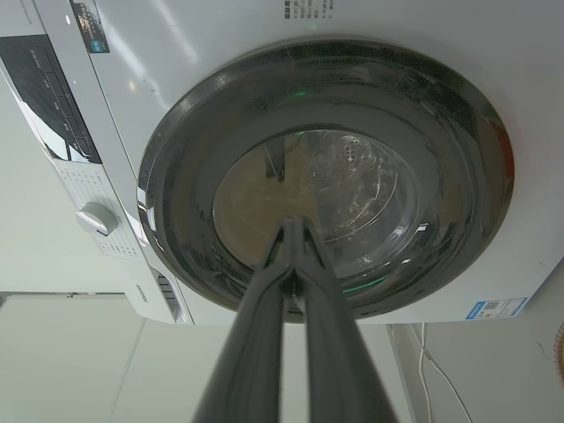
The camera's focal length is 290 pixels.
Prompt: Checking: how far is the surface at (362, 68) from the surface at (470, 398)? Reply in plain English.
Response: roughly 1022 mm

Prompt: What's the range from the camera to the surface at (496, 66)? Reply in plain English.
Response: Roughly 308 mm.

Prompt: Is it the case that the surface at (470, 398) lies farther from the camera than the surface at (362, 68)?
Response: yep

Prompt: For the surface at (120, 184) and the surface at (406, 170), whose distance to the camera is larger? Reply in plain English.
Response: That would be the surface at (120, 184).

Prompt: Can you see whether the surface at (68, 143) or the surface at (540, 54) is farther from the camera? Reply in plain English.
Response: The surface at (68, 143), it's more distant.

